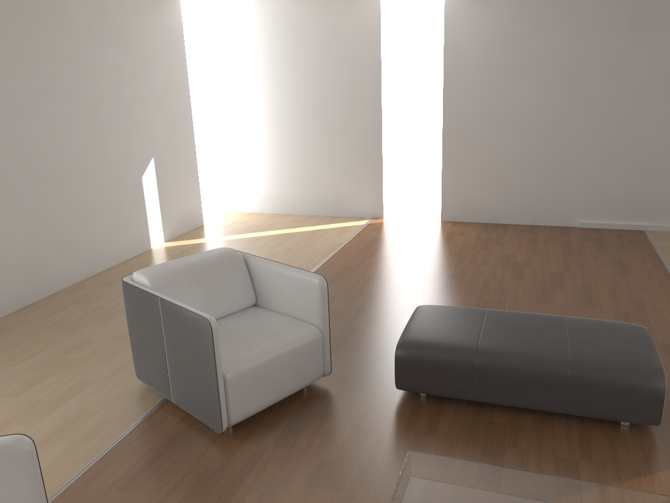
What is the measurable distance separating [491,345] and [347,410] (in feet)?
2.70

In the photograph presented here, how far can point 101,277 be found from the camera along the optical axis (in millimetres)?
5338

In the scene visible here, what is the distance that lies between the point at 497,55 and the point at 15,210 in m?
4.86

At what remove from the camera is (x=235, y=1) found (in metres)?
6.94

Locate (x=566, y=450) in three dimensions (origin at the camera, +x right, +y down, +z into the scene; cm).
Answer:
(107, 92, 268)

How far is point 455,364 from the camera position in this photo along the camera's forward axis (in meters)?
2.95

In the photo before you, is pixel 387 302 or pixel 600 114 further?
pixel 600 114

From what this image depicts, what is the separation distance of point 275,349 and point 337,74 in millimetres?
4617

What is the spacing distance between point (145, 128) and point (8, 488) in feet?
15.5

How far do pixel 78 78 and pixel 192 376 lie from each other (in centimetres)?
345

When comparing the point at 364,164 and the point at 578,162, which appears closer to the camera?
the point at 578,162

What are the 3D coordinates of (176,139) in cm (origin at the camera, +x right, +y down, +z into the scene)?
(-178, -126, 651)

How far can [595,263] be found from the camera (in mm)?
5189

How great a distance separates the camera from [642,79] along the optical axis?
5.79m

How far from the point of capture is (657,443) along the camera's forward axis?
2.70m

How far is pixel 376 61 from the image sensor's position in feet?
21.7

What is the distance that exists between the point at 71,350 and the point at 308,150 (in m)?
4.06

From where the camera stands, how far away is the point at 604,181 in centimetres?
617

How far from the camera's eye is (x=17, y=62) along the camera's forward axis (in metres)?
4.49

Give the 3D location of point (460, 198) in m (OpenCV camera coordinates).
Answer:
(1.46, -0.62, 6.73)

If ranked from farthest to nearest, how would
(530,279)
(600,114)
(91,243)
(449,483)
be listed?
(600,114) > (91,243) > (530,279) > (449,483)

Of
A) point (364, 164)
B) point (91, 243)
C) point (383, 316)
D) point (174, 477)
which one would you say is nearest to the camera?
point (174, 477)

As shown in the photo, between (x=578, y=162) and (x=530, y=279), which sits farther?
(x=578, y=162)
